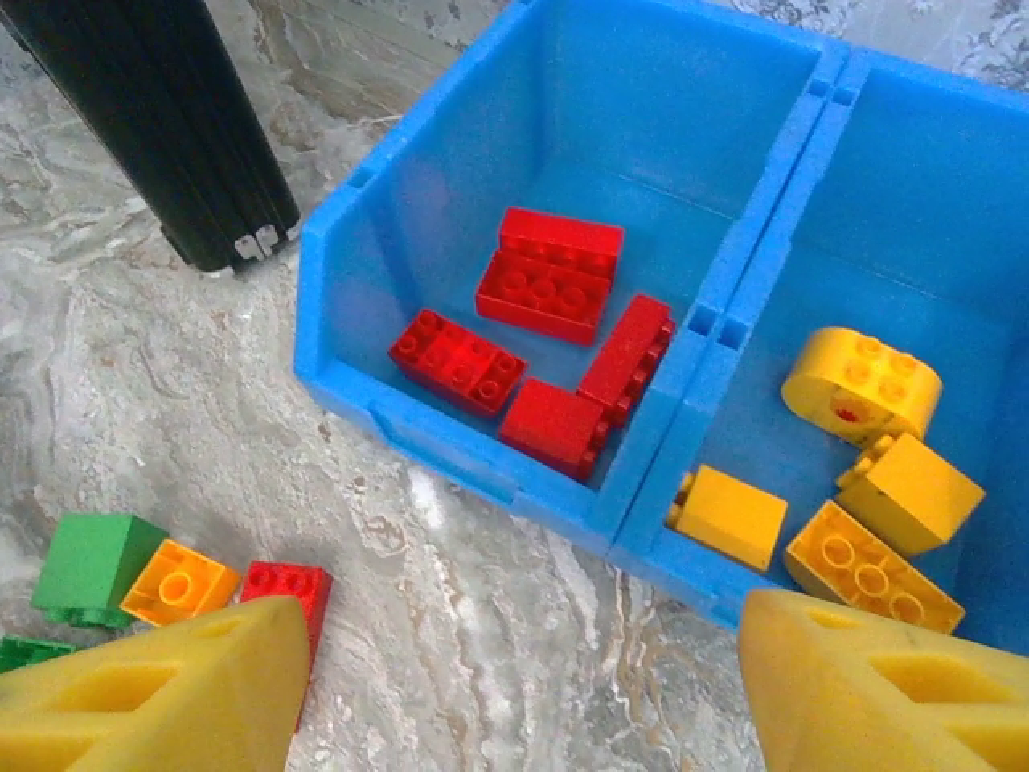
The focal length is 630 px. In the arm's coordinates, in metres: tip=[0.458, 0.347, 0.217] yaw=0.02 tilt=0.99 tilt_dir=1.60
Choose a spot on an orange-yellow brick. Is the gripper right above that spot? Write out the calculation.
Orange-yellow brick: at (180, 586)
Going straight down, the gripper lands at: (528, 714)
Error right in the image ≈ -0.147 m
Error up in the image ≈ 0.049 m
Image right, in the arm's axes = (cos(yaw), sin(yaw)) = (cos(0.02), sin(0.02)) = (1.000, 0.020)
Image up, in the arm's axes = (-sin(yaw), cos(yaw)) = (-0.020, 1.000)
Move = error right · image right + error up · image up = -0.147 · (1.000, 0.020) + 0.049 · (-0.020, 1.000) = (-0.148, 0.046) m
New position = tip + move = (0.458, 0.347) + (-0.148, 0.046) = (0.310, 0.393) m
Length of the move = √((-0.148)² + 0.046²) = 0.155 m
Lined up (within 0.02 m)? 0.155 ≥ 0.02, so no
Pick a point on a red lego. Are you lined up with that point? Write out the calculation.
Red lego: at (616, 378)
Going straight down, the gripper lands at: (528, 714)
Error right in the image ≈ 0.044 m
Error up in the image ≈ 0.134 m
Image right, in the arm's axes = (cos(yaw), sin(yaw)) = (cos(0.02), sin(0.02)) = (1.000, 0.020)
Image up, in the arm's axes = (-sin(yaw), cos(yaw)) = (-0.020, 1.000)
Move = error right · image right + error up · image up = 0.044 · (1.000, 0.020) + 0.134 · (-0.020, 1.000) = (0.041, 0.135) m
New position = tip + move = (0.458, 0.347) + (0.041, 0.135) = (0.499, 0.482) m
Length of the move = √(0.041² + 0.135²) = 0.141 m
Lined up (within 0.02 m)? 0.141 ≥ 0.02, so no
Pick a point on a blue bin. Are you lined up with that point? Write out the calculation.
Blue bin: at (660, 119)
Going straight down, the gripper lands at: (528, 714)
Error right in the image ≈ 0.080 m
Error up in the image ≈ 0.285 m
Image right, in the arm's axes = (cos(yaw), sin(yaw)) = (cos(0.02), sin(0.02)) = (1.000, 0.020)
Image up, in the arm's axes = (-sin(yaw), cos(yaw)) = (-0.020, 1.000)
Move = error right · image right + error up · image up = 0.080 · (1.000, 0.020) + 0.285 · (-0.020, 1.000) = (0.074, 0.287) m
New position = tip + move = (0.458, 0.347) + (0.074, 0.287) = (0.532, 0.634) m
Length of the move = √(0.074² + 0.287²) = 0.296 m
Lined up (within 0.02 m)? 0.296 ≥ 0.02, so no
